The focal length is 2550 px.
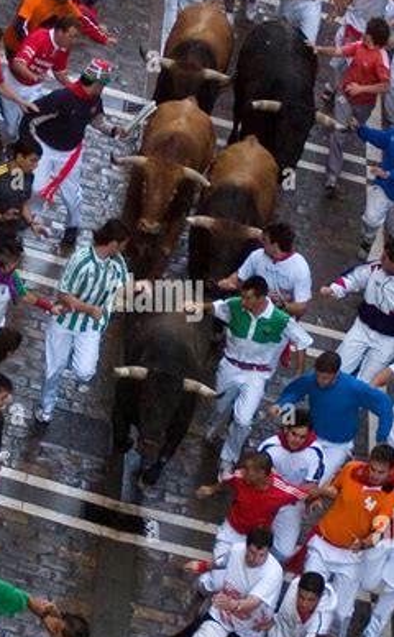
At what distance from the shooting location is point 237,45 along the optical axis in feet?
81.6

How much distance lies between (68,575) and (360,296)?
193 inches

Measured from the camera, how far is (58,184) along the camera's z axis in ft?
66.9

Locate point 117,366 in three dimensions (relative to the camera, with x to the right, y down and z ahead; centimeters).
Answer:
(-62, 38, 1990)

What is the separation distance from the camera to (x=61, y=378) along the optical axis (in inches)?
772

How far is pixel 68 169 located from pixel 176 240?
121 centimetres

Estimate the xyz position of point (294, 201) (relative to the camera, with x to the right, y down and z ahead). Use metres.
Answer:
(0.87, -1.05, 22.82)

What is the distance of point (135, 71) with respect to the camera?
23701 millimetres

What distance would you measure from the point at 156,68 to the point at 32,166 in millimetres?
3736

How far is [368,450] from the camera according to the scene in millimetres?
20049

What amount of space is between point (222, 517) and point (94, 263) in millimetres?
2252

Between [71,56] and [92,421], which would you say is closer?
[92,421]

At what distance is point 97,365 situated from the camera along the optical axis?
65.2 ft

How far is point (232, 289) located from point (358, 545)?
2.74m

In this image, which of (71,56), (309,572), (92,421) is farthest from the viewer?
(71,56)

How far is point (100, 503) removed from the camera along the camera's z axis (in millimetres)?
18574

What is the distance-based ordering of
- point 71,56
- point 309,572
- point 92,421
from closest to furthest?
point 309,572
point 92,421
point 71,56

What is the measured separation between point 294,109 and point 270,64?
47 centimetres

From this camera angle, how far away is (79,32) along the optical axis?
20366 millimetres

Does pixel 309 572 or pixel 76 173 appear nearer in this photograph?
pixel 309 572

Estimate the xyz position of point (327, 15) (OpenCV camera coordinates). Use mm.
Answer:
(1244, -2887, 24393)

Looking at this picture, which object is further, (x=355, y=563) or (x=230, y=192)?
(x=230, y=192)

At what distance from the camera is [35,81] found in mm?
20717
